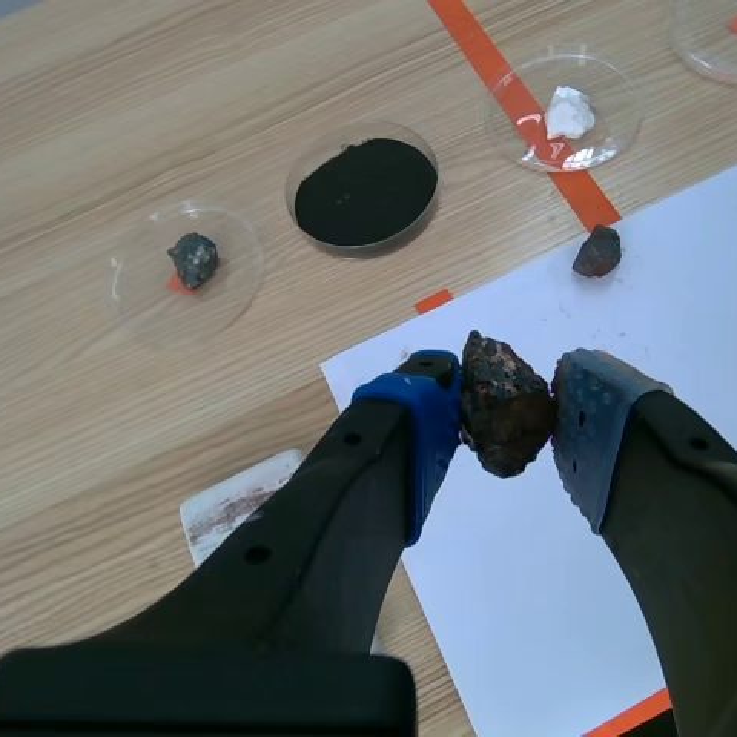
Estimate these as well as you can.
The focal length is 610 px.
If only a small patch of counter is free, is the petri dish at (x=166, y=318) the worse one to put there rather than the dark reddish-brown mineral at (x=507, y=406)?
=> yes
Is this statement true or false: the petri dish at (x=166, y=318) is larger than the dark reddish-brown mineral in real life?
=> true
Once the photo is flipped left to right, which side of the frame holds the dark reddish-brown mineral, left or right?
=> left
